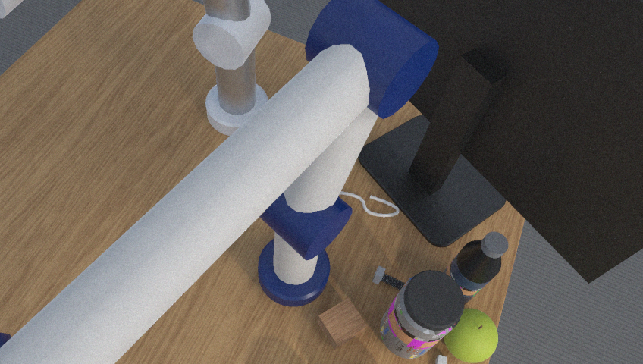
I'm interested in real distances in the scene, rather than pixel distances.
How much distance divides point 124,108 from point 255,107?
22.7cm

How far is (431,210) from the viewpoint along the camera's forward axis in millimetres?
841

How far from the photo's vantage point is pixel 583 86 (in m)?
0.555

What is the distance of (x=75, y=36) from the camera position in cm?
97.1

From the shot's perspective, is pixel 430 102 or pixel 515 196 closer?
pixel 515 196

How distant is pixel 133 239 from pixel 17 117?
64.8 centimetres

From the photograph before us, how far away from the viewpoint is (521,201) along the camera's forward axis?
0.721 metres

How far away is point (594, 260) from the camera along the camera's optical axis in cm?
66.1

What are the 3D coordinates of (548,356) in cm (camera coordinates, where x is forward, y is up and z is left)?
(157.2, -52.6, -68.4)

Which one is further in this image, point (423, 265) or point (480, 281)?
point (423, 265)

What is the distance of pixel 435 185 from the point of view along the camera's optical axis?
2.715ft

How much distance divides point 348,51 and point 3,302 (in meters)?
0.602

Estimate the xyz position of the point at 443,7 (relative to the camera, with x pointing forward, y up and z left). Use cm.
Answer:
(66.7, 22.3, -15.6)

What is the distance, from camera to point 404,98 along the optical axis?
0.468m

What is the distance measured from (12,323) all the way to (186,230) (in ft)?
1.612

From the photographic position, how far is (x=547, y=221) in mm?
699

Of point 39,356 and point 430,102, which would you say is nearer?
point 39,356
